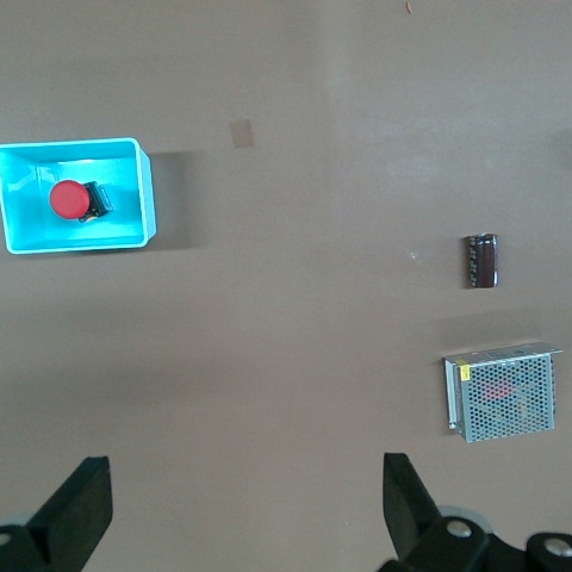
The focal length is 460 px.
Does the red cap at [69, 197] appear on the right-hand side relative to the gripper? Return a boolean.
False
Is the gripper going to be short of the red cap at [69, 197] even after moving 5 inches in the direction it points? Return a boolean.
True
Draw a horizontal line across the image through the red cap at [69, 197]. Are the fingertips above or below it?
Below
